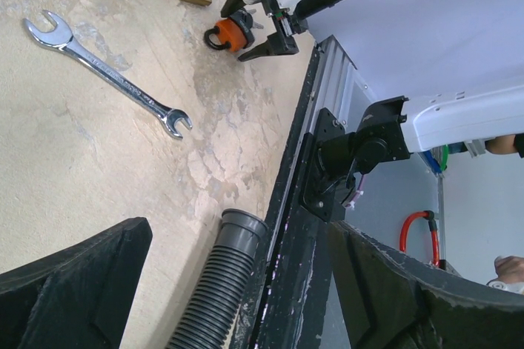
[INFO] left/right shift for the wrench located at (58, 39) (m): 0.168 to the left
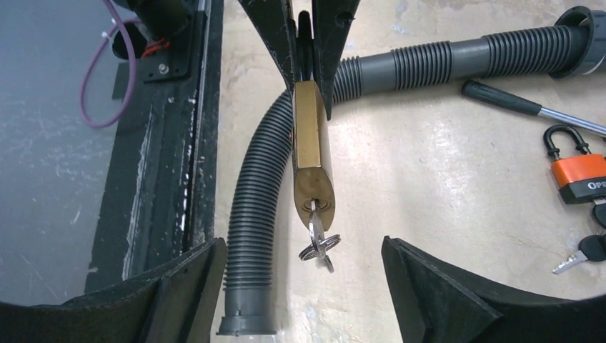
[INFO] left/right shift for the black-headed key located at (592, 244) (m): 0.261 to the right
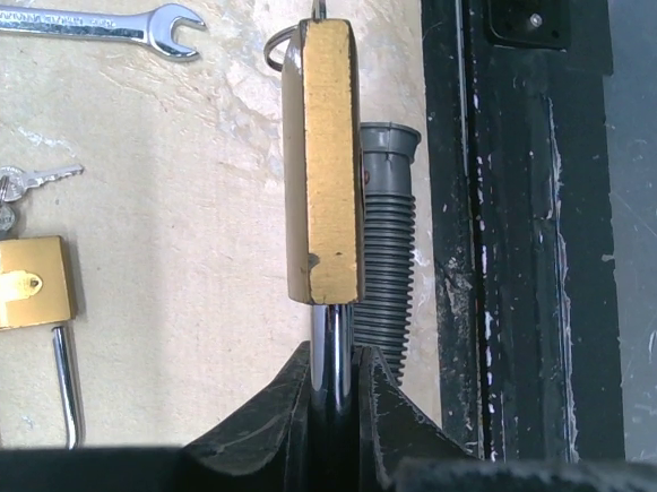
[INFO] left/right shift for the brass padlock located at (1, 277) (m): 0.177 to the left
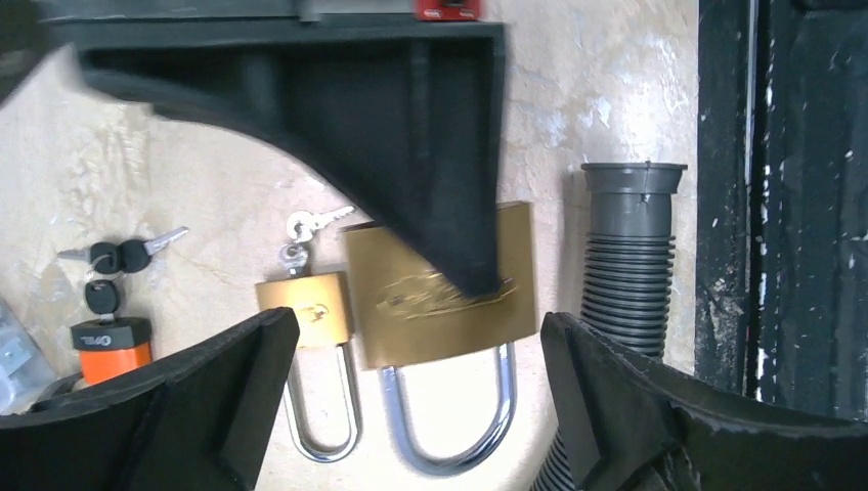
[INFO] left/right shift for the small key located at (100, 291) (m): 0.220 to the left
